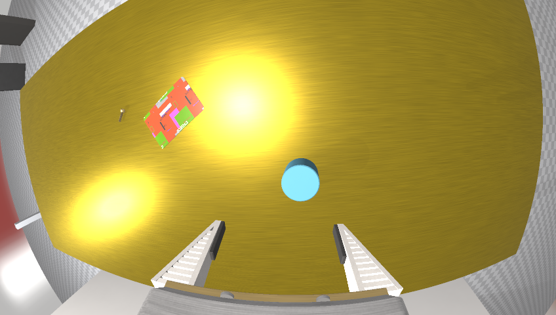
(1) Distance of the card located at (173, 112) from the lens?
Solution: In camera coordinates, the card located at (173, 112) has a depth of 25.6 cm.
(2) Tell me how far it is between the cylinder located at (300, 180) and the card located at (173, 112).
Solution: The card located at (173, 112) lies at a distance from the cylinder located at (300, 180) of about 18.0 cm.
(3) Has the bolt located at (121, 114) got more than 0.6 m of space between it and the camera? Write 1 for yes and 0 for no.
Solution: 0
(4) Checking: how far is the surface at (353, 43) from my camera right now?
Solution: The camera sees the surface at (353, 43) at a depth of 21.4 cm.
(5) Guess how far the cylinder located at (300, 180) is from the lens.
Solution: Looking through the camera, the cylinder located at (300, 180) is about 21.9 cm away.
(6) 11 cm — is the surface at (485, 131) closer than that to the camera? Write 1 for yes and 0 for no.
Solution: 0
